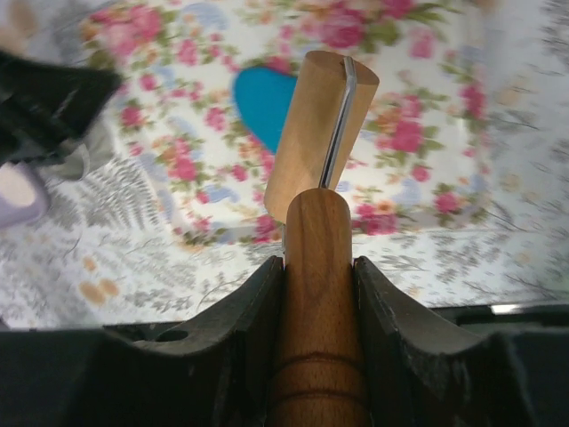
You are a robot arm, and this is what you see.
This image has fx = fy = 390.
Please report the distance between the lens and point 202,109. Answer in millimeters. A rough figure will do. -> Roughly 332 millimetres from the viewpoint.
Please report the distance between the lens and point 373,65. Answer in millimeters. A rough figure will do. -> Roughly 263 millimetres from the viewpoint.
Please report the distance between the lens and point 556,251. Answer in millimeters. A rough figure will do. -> Roughly 275 millimetres from the viewpoint.
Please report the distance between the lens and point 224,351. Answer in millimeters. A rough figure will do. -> Roughly 62 millimetres from the viewpoint.
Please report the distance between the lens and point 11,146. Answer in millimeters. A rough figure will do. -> Roughly 270 millimetres from the viewpoint.
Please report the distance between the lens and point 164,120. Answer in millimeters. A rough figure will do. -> Roughly 353 millimetres from the viewpoint.
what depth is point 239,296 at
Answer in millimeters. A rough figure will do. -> 102 millimetres from the camera.
